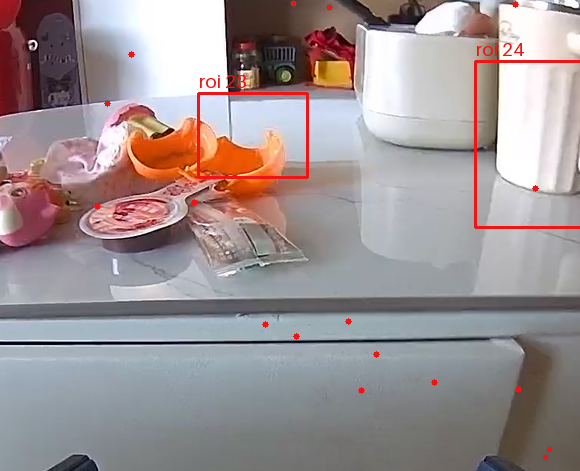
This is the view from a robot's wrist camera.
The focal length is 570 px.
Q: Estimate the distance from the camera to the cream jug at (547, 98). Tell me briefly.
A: That's 35.7 cm.
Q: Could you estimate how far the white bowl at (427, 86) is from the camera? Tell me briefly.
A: I'd say 45.2 cm.
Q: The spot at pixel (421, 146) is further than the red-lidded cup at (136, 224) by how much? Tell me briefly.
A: Roughly 18.1 cm farther from the camera.
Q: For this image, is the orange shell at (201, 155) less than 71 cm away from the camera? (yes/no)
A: yes
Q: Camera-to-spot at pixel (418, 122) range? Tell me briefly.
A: It's roughly 46.7 cm from the lens.
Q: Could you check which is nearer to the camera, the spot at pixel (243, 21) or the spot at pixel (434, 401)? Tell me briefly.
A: The closer one is the spot at pixel (434, 401).
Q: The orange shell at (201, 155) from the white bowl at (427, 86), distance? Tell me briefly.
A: About 19.9 cm apart.
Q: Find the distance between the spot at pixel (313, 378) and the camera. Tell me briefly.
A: The depth is 25.8 cm.
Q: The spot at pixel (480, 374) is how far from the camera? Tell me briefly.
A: It's roughly 25.8 cm from the lens.
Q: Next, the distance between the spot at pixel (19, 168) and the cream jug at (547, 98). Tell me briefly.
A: My estimate is 44.1 cm.
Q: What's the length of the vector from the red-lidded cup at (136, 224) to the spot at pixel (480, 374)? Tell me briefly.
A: ~19.3 cm
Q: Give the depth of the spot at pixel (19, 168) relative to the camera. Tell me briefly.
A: 48.6 cm or so.
